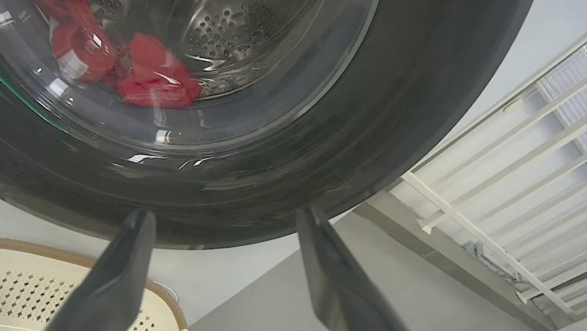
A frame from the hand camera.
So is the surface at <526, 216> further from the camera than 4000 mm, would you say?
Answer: no
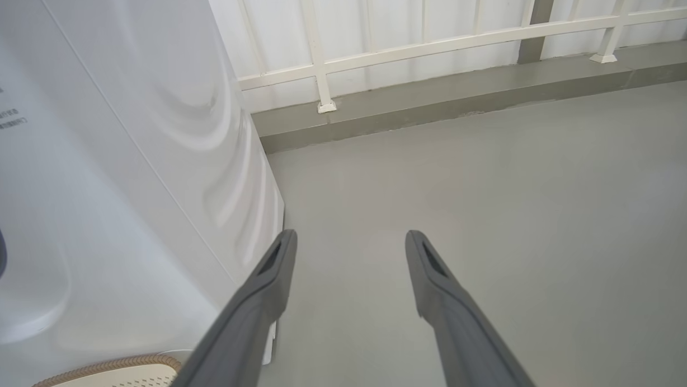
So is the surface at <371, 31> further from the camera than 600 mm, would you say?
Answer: yes
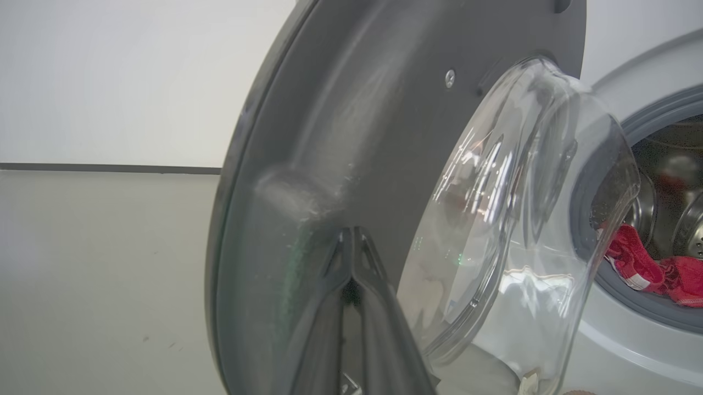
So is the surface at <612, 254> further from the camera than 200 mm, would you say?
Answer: yes
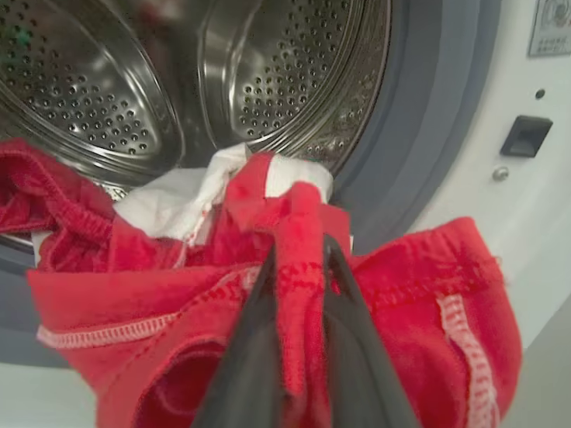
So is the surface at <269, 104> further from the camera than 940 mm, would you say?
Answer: no
